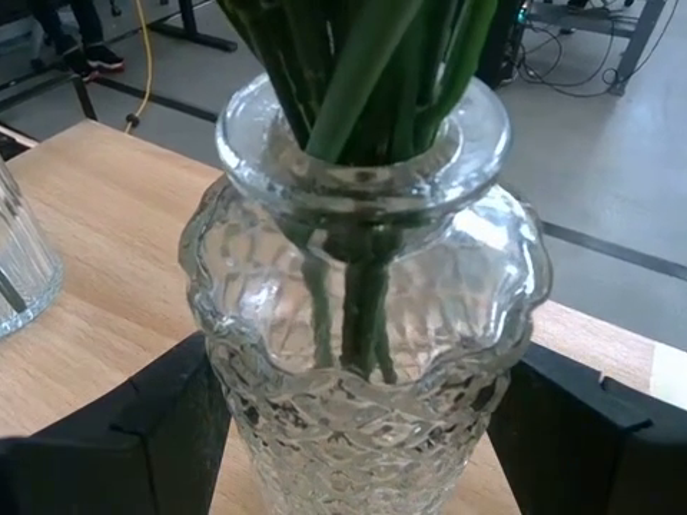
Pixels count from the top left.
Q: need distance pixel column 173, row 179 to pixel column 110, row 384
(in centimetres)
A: 11.3 cm
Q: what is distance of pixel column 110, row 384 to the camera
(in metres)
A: 0.154 m
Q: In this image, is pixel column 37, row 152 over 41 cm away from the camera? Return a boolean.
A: false
